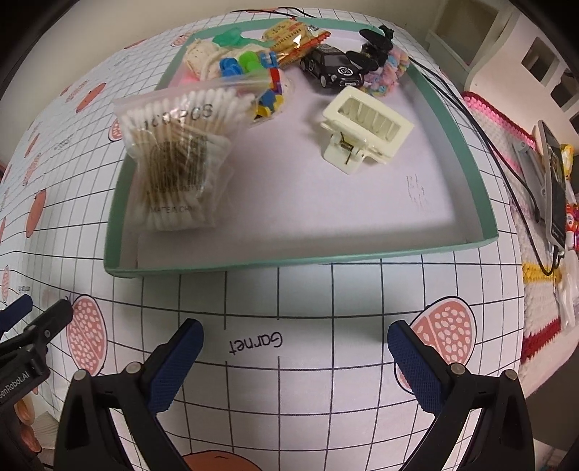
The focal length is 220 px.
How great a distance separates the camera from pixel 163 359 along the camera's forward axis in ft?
0.236

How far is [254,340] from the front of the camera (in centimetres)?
11.1

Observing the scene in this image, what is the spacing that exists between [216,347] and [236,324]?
0.059 feet

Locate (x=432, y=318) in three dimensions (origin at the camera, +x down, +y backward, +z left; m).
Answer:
(0.041, -0.110, -0.086)

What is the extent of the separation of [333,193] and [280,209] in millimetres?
33

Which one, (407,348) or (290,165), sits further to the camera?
(290,165)

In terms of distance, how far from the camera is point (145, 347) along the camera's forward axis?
0.356ft

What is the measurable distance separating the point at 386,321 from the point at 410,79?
0.753ft

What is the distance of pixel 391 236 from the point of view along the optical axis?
123 mm

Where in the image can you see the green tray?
(481,188)

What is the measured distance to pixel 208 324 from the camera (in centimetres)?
11.3

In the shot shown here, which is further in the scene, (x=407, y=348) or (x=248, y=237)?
(x=248, y=237)

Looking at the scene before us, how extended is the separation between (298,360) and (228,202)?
0.100 meters

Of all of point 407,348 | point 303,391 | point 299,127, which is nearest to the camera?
point 407,348

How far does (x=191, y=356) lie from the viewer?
0.094 m

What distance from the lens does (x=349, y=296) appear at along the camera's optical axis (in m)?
0.115

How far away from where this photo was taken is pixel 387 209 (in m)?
0.127

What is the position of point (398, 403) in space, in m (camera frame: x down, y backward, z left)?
(0.092, -0.099, -0.064)
